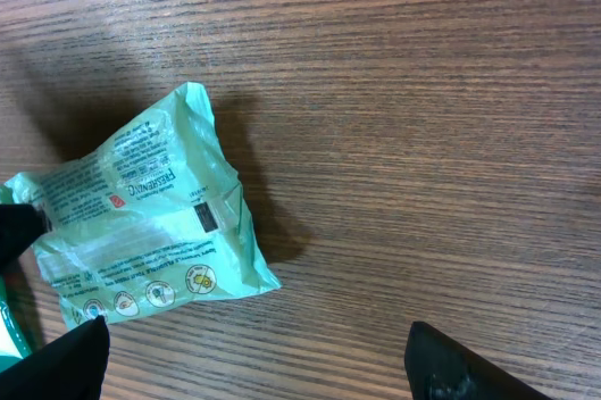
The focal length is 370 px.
[request] Is the closest approach of the TCP's axis to the pale green packet at [148, 249] within 2 centimeters? Write 1 for yes and 0 for no.
[reply] 0
[request] Report the depth value at the pale green packet at [148, 249].
[reply] around 14.4 centimeters
